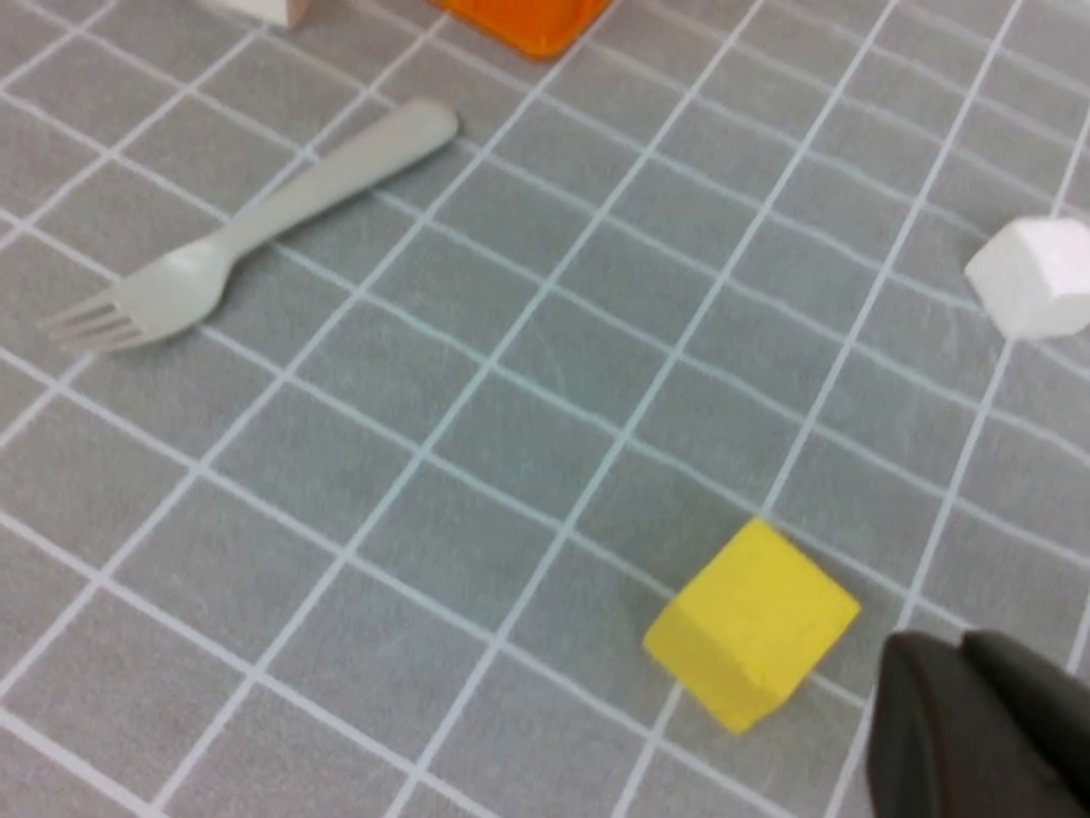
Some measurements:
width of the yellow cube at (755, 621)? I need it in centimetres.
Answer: Roughly 4.5cm
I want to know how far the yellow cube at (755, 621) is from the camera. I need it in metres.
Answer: Roughly 0.242m
